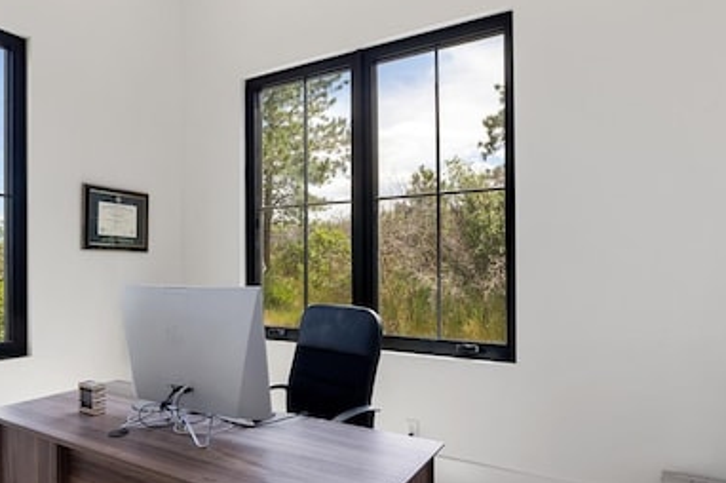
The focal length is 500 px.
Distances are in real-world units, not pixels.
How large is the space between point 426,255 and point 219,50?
6.83ft

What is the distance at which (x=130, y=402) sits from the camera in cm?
175

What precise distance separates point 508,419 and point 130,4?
344 centimetres

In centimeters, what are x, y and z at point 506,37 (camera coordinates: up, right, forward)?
(102, 71, 267)

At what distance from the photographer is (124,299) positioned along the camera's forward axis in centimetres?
158

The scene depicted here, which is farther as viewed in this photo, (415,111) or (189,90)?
(189,90)

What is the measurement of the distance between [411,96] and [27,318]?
8.22 ft

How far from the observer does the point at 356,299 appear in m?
2.94

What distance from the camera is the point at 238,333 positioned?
4.43ft

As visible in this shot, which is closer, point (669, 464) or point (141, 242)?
point (669, 464)

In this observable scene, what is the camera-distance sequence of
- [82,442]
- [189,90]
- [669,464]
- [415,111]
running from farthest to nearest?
1. [189,90]
2. [415,111]
3. [669,464]
4. [82,442]

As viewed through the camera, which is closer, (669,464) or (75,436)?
(75,436)

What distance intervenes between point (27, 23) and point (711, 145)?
3.43 meters

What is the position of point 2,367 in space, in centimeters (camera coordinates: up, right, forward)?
(-68, -193, 249)

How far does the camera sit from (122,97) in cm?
324

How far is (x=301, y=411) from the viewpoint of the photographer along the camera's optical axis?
2.12 m

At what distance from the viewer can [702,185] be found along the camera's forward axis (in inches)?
85.1

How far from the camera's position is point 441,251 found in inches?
109

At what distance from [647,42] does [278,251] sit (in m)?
2.25

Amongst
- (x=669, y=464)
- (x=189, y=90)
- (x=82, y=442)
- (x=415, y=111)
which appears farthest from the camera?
(x=189, y=90)

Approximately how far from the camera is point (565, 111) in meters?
2.44

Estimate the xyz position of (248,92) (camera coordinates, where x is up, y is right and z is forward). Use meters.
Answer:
(0.99, -0.79, 3.44)

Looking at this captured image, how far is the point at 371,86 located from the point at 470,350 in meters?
1.63
